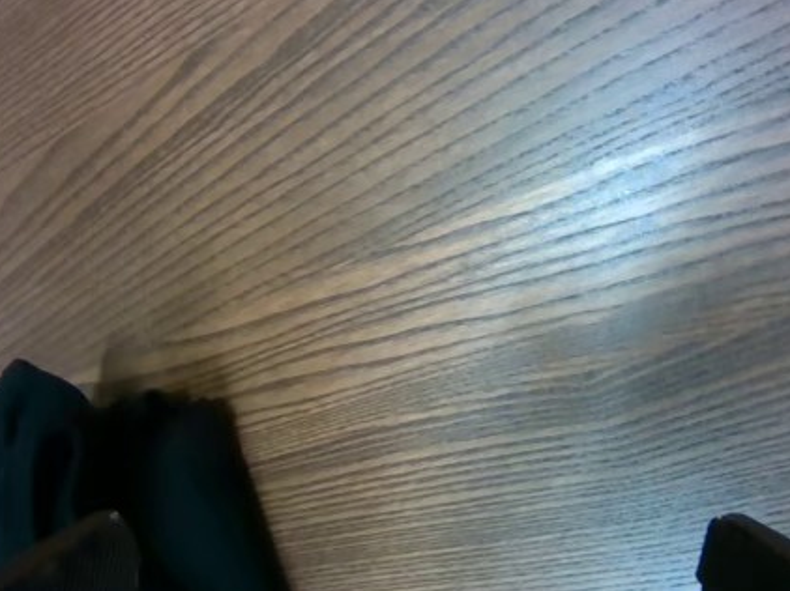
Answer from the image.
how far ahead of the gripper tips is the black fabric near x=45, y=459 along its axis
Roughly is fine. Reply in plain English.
Ignoring sideways offset, the black fabric near x=45, y=459 is ahead of the fingertips along the gripper's pointing direction by 13 centimetres.
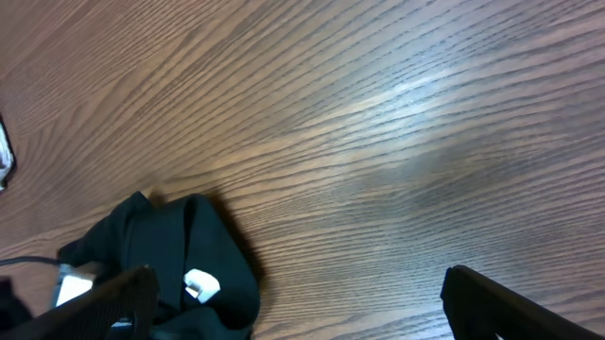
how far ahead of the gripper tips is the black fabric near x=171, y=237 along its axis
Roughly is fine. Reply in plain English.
Ignoring sideways offset, the black fabric near x=171, y=237 is ahead of the fingertips along the gripper's pointing direction by 15 centimetres.
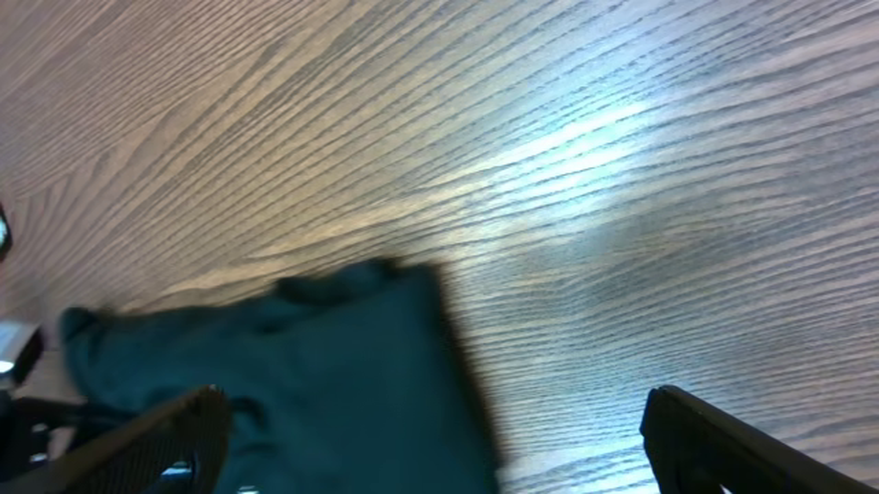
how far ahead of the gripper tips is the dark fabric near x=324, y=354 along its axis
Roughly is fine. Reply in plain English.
Ignoring sideways offset, the dark fabric near x=324, y=354 is ahead of the fingertips along the gripper's pointing direction by 15 centimetres.
